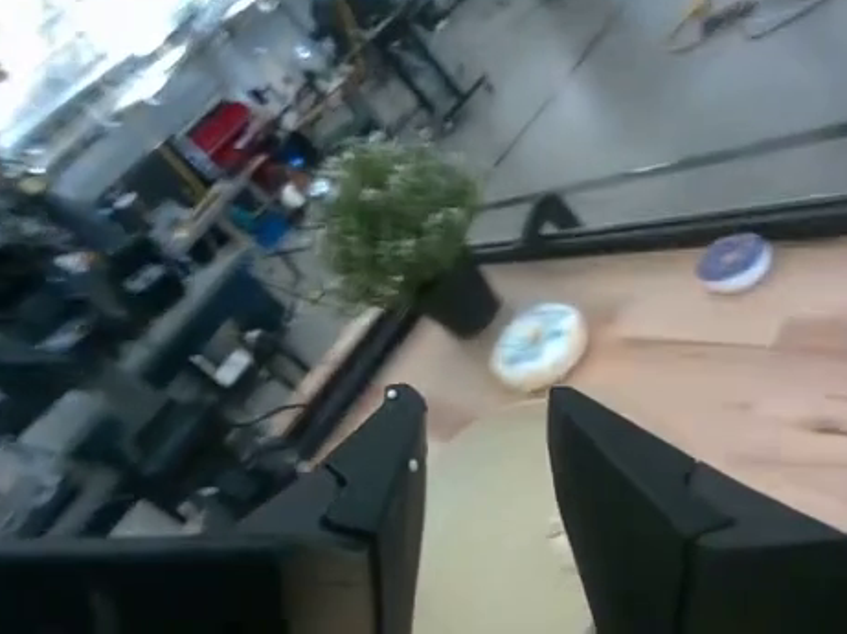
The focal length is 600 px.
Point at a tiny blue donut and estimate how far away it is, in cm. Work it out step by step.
Position in the image: (735, 258)
Edges: (699, 263), (770, 263)
Size in the image = 770 - 699 = 71 px
True size ≈ 4.8 cm
Distance from the camera = focal length · true size / size in the image = 600 · 4.8 / 71 = 40.6 cm
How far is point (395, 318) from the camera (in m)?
0.748
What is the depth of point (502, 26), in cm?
467.0
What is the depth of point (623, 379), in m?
0.431
